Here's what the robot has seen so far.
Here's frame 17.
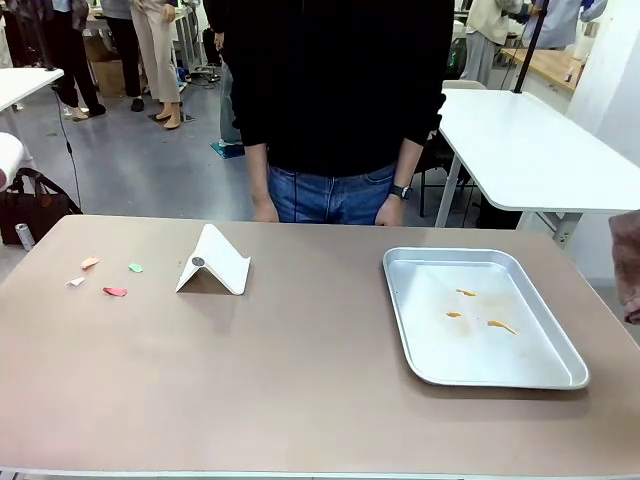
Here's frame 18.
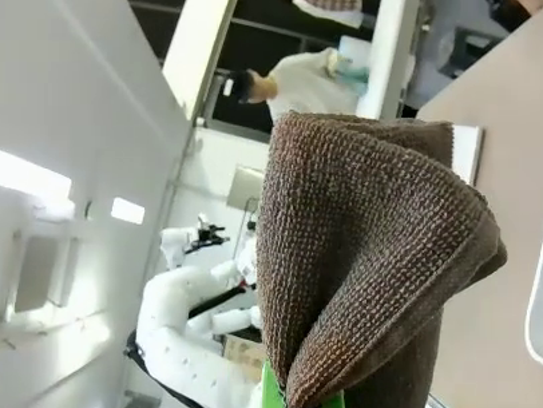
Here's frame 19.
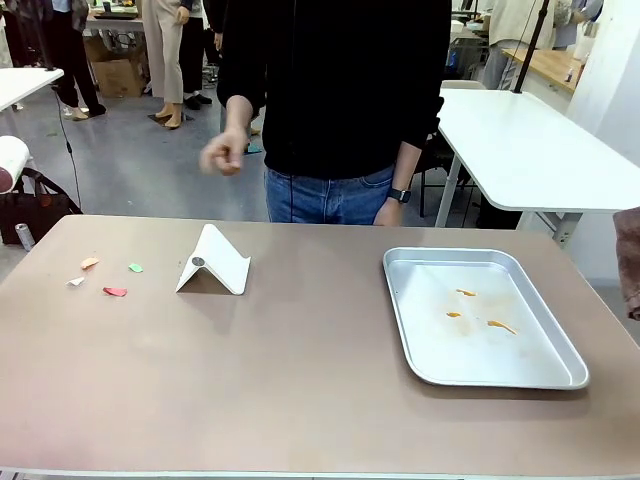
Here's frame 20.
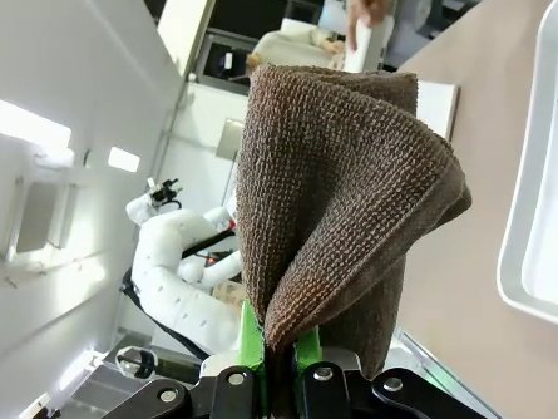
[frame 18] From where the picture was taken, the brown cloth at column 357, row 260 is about 0.12 m away.
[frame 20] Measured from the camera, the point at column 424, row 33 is 2.76 m away.
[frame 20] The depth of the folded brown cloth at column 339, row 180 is 0.12 m.
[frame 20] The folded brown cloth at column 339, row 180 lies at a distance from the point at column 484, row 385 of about 0.46 m.
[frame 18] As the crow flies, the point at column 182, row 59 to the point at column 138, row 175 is 1.87 m.
